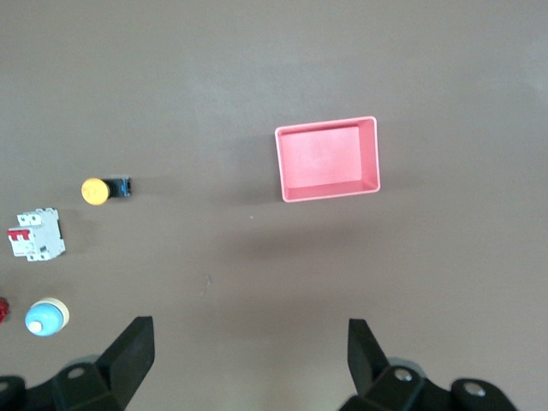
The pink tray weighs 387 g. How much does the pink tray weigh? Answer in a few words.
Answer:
387 g
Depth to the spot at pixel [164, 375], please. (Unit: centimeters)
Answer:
62.5 cm.
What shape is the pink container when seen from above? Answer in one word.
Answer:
Rectangular
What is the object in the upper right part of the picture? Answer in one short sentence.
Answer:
It is an empty pink plastic tray.
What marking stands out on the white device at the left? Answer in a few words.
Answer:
A red strip
